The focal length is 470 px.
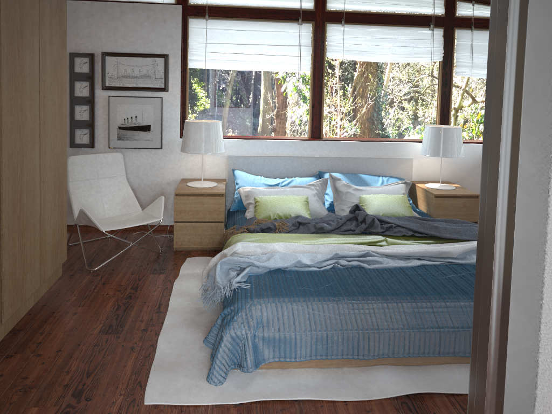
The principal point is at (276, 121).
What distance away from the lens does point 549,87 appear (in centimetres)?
64

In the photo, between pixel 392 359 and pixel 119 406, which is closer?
pixel 119 406

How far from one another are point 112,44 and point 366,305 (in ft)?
10.9

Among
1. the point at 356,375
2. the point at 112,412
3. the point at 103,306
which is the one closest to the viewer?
the point at 112,412

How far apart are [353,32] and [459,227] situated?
225cm

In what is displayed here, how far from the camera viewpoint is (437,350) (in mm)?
2383

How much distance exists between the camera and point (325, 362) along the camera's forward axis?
7.71 feet

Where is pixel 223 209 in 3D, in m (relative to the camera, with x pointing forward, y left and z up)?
(4.04, 0.45, -0.75)

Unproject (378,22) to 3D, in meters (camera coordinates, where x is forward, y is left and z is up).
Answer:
(4.82, -1.05, 1.01)

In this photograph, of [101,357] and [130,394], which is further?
[101,357]

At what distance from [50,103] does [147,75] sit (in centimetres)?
171

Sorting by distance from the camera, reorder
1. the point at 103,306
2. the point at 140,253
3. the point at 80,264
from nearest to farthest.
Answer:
the point at 103,306 → the point at 80,264 → the point at 140,253

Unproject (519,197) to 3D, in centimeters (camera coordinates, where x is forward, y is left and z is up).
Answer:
(65, -34, -10)

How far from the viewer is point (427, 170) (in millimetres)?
4837

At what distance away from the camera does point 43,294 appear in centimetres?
312

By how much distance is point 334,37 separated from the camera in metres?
4.77

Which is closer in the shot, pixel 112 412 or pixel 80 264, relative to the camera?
pixel 112 412

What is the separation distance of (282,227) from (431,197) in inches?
61.7

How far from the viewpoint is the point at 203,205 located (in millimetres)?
4016

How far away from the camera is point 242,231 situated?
3556 millimetres

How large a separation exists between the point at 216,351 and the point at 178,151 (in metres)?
2.57

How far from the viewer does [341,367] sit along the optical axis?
2.37 metres

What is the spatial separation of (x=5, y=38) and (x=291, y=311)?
1.94m
